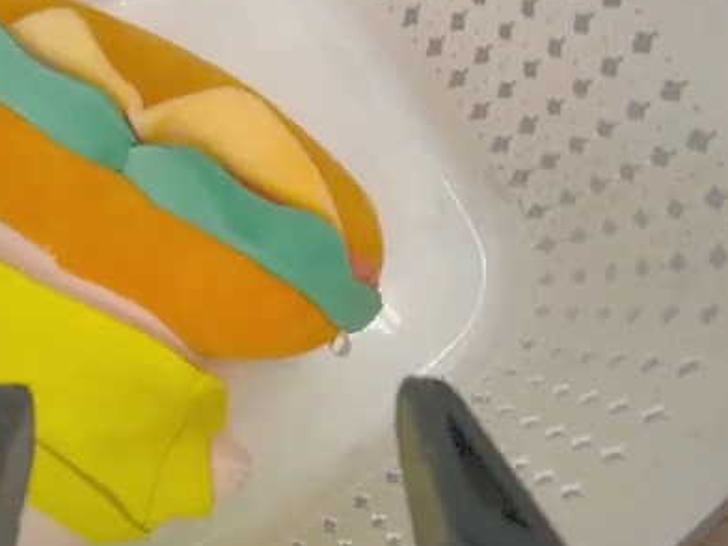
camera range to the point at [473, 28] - 10.8 inches
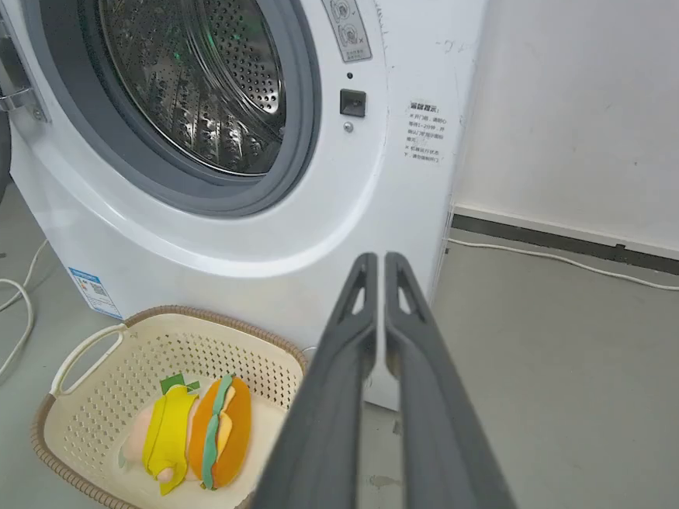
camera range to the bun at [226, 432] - 19.9 inches
